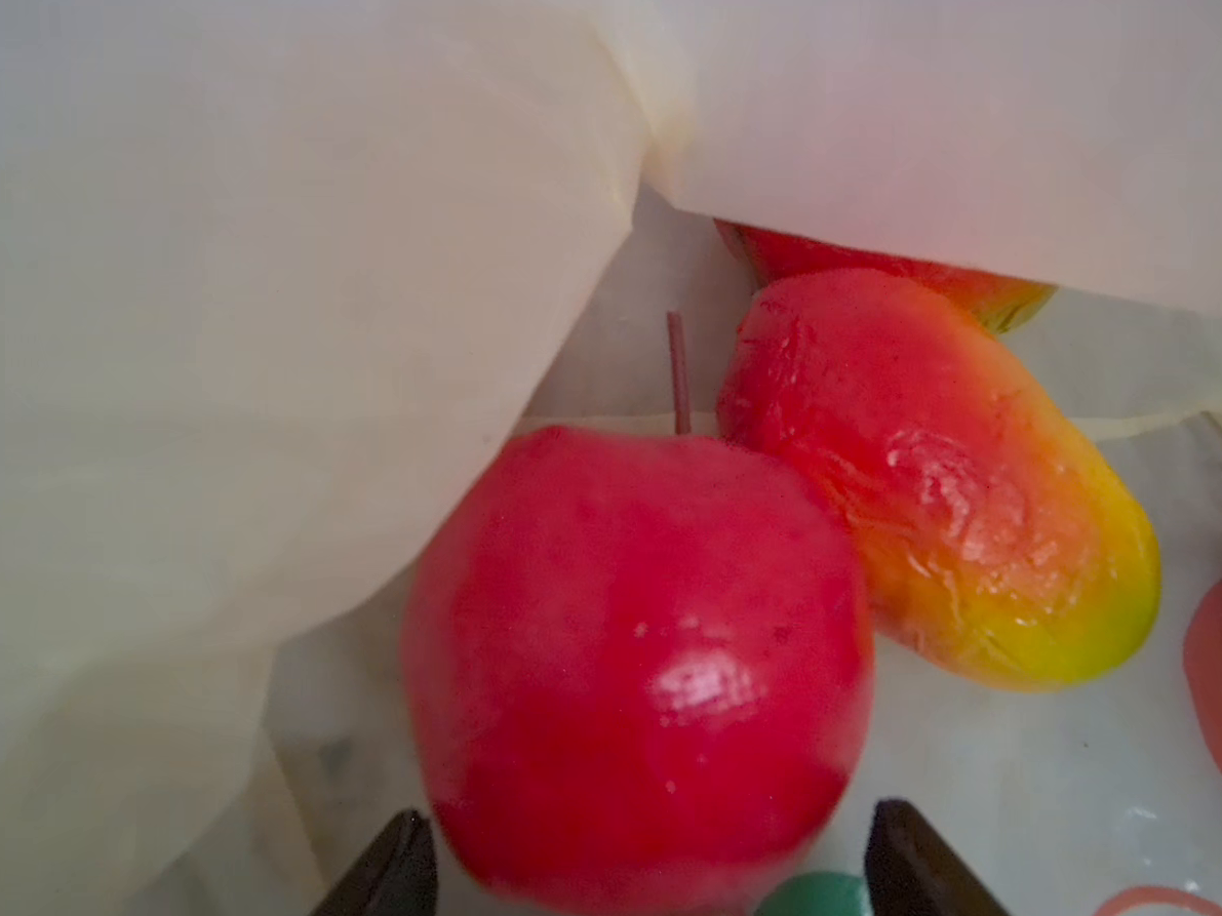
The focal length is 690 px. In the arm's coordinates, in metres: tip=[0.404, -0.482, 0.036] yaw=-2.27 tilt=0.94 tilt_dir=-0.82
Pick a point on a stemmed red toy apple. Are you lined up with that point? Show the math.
Stemmed red toy apple: at (634, 664)
Where the gripper would land, going straight down: (651, 840)
Error right in the picture ≈ -0.006 m
Error up in the picture ≈ 0.018 m
Picture right, in the arm's axes = (cos(yaw), sin(yaw)) = (cos(-2.27), sin(-2.27)) = (-0.644, -0.765)
Picture up, in the arm's axes = (-sin(yaw), cos(yaw)) = (0.765, -0.644)
Move = error right * picture right + error up * picture up = -0.006 * (-0.644, -0.765) + 0.018 * (0.765, -0.644) = (0.018, -0.007) m
Target = tip + move = (0.404, -0.482) + (0.018, -0.007) = (0.422, -0.489) m
Distance to move = sqrt(0.018^2 + (-0.007)^2) = 0.019 m
Lined up (within 0.02 m)? 0.019 < 0.02, so yes
